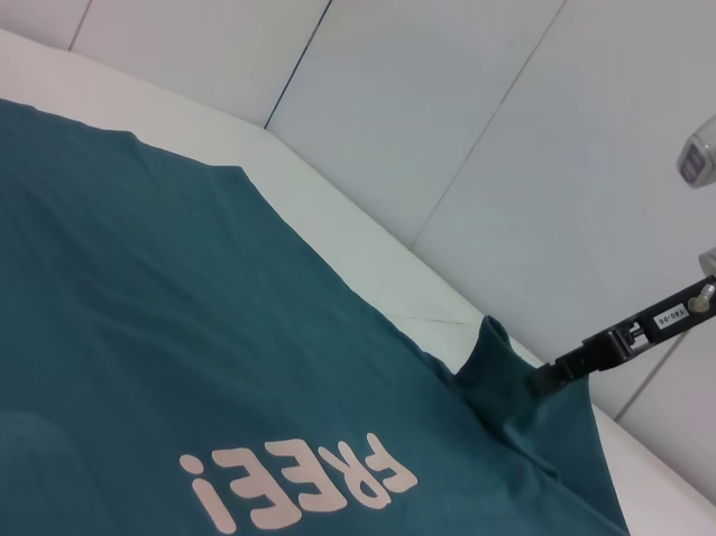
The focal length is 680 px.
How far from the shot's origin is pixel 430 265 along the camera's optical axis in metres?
1.002

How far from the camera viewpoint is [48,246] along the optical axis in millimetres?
448

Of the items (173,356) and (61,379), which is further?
(173,356)

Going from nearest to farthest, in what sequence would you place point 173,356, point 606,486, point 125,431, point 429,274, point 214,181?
point 125,431 → point 173,356 → point 606,486 → point 214,181 → point 429,274

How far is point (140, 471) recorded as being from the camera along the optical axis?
0.318 meters

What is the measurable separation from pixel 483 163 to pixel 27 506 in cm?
79.8

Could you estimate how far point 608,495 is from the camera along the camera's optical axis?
1.795ft

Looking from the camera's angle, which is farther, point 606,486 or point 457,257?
point 457,257

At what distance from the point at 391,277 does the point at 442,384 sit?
0.259 m

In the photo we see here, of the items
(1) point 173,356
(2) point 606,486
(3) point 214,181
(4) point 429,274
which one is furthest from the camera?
(4) point 429,274

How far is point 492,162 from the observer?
94.8cm

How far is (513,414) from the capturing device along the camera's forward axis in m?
0.563

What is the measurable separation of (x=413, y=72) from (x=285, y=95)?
0.258m

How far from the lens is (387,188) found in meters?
1.051

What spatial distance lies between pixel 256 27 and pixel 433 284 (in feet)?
1.640

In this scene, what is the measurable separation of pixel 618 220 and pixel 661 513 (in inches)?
13.89

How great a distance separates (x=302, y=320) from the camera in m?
0.569

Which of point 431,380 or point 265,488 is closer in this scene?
point 265,488

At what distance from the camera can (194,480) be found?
33.2cm

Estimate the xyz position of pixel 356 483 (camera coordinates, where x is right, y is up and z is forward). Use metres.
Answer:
(-0.001, -0.128, 0.406)

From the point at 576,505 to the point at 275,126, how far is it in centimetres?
85.4

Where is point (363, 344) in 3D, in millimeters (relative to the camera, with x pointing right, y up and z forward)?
(4, -67, 590)

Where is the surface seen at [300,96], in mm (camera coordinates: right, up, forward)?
(-98, 290, 1160)
